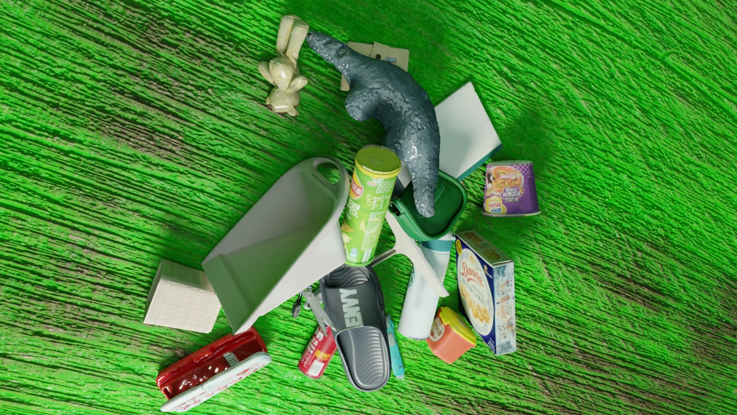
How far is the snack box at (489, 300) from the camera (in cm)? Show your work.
Endpoints: (490, 242), (494, 353)
Real span ≈ 20.9 cm
Apparent span = √((494 - 490)² + (353 - 242)²) = 111 px
Focal length ≈ 530 px
Depth = focal length · real span / apparent span = 530 · 20.9 / 111 = 99.8 cm
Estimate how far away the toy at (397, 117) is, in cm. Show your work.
Endpoints: (307, 33), (435, 213)
Real span ≈ 36.2 cm
Apparent span = √((435 - 307)² + (213 - 33)²) = 221 px
Depth = focal length · real span / apparent span = 530 · 36.2 / 221 = 86.8 cm
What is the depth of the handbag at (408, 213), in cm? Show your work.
Endpoints: (402, 228), (462, 185)
Real span ≈ 13.1 cm
Apparent span = √((462 - 402)² + (228 - 185)²) = 74 px
Depth = focal length · real span / apparent span = 530 · 13.1 / 74 = 93.8 cm
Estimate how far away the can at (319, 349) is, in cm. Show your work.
Endpoints: (331, 329), (305, 375)
Real span ≈ 10.1 cm
Apparent span = √((331 - 305)² + (375 - 329)²) = 53 px
Depth = focal length · real span / apparent span = 530 · 10.1 / 53 = 101.0 cm
